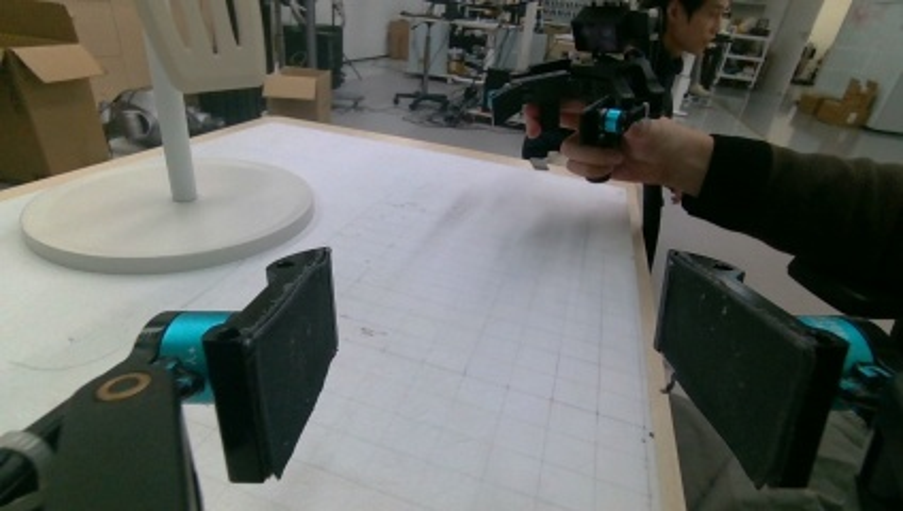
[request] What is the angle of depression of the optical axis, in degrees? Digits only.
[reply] 28
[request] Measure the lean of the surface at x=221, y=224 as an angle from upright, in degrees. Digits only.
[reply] 89
